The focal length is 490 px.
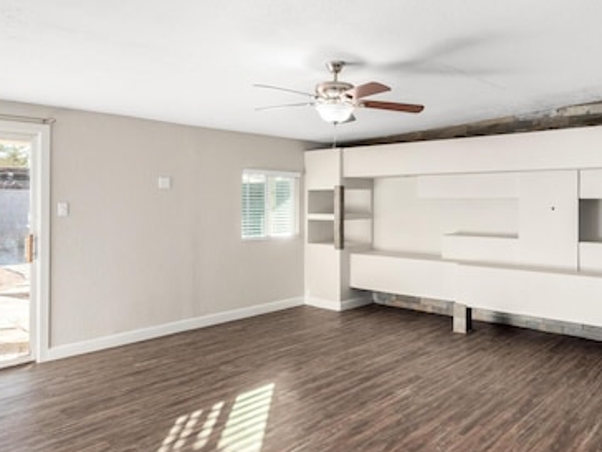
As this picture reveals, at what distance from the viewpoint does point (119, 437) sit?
3.60 meters

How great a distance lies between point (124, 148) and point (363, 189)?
3364mm

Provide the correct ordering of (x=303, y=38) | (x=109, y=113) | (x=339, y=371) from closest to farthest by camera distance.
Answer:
(x=303, y=38)
(x=339, y=371)
(x=109, y=113)

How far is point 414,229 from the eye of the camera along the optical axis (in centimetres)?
696

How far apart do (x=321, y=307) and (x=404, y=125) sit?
9.62 ft

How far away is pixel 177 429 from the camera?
3671 millimetres

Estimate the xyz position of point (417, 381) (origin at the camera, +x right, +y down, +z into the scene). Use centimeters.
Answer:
(105, 136, 432)

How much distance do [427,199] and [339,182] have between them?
1.29 meters

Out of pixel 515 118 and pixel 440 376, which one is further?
pixel 515 118

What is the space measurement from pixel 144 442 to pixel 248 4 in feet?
9.29

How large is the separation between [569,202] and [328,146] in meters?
3.81

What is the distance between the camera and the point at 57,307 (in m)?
5.40

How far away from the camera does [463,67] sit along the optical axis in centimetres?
367

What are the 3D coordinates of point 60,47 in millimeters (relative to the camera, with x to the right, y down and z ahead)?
(-1520, -1164, 3355)

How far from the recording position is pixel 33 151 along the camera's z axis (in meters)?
5.25

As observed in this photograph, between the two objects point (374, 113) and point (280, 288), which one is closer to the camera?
point (374, 113)

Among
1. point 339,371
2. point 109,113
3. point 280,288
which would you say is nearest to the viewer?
point 339,371

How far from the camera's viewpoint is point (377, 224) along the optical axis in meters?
7.43

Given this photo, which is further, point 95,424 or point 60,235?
point 60,235

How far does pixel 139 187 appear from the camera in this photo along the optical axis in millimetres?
5898

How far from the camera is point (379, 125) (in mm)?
6209

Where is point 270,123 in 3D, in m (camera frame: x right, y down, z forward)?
(-0.34, -1.26, 6.03)

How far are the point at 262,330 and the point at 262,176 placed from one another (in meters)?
2.16
